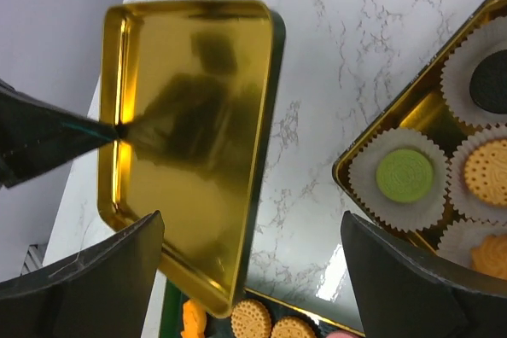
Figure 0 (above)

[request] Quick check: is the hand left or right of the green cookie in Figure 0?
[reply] Left
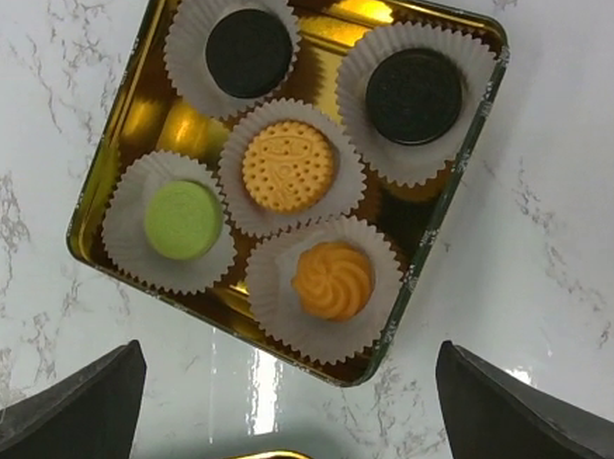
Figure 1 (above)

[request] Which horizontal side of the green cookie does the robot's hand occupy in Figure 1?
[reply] Right
